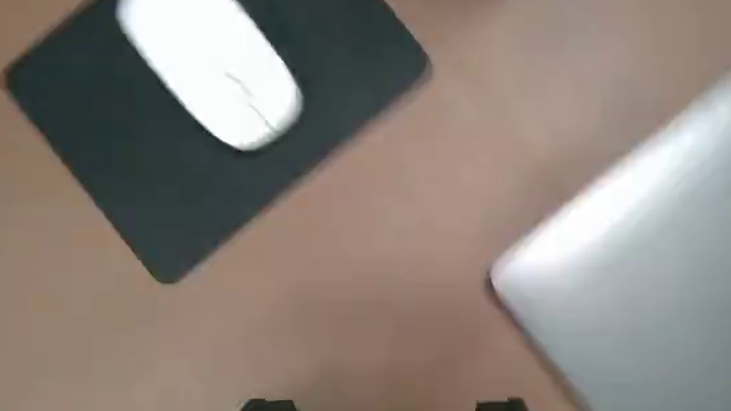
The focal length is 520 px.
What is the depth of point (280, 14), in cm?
29.9
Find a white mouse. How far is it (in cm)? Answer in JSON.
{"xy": [212, 49], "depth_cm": 28.3}
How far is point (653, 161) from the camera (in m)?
0.297
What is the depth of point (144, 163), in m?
0.306
